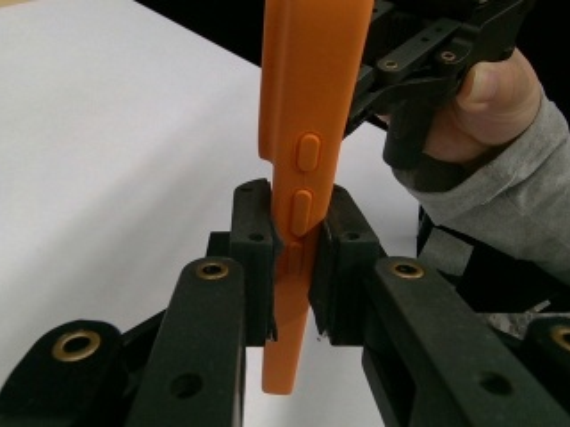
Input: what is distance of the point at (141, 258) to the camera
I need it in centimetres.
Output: 25.8 cm from the camera.
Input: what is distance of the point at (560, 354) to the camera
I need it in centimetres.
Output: 5.7 cm from the camera.
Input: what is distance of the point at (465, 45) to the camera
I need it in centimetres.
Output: 15.6 cm from the camera.
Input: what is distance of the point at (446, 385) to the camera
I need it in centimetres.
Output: 4.9 cm from the camera.
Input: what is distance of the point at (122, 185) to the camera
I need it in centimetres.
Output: 29.5 cm from the camera.
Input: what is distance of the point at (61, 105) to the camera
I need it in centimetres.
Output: 32.9 cm from the camera.
